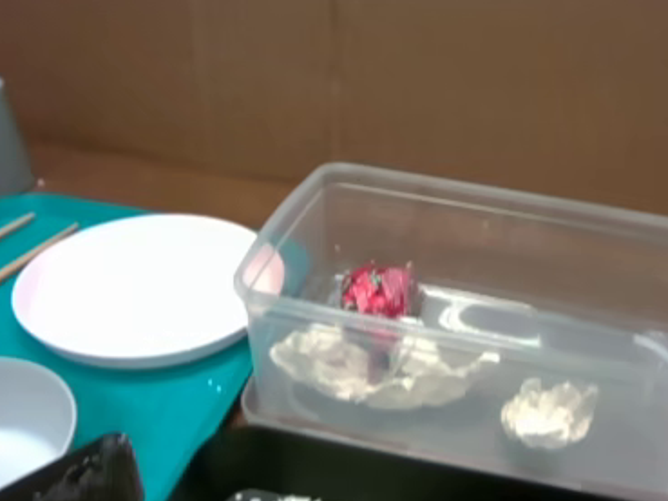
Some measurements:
To center on the teal tray at <162, 406>, the arm must translate left.
The approach-axis offset between the TCP and the teal tray at <162, 406> is 9 in.
